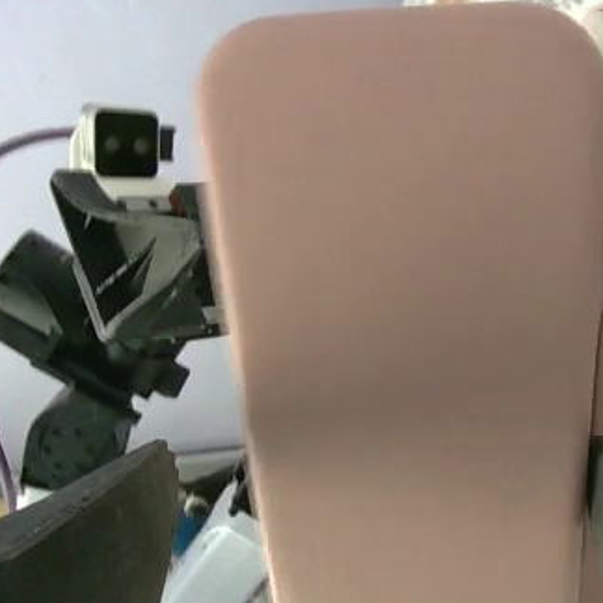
Q: From the camera, how far is the raised lid at 417,335? Roughly is fine.
A: Approximately 5 inches
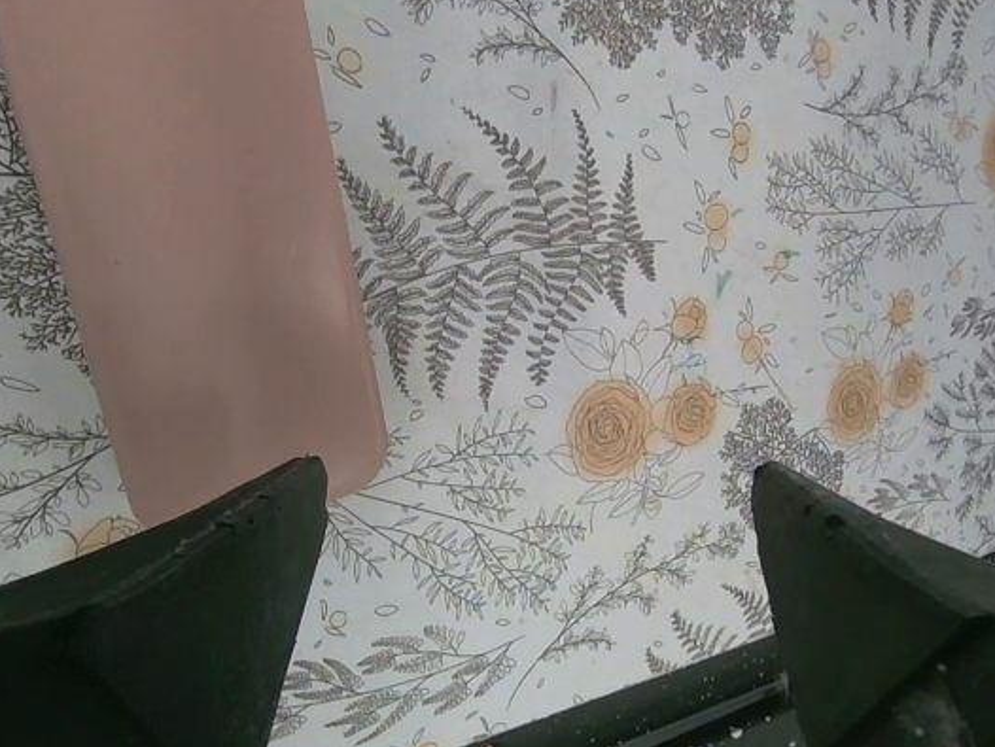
Q: From the camera, how far is the pink case at 182,201? Roughly is fine.
A: Approximately 7 inches
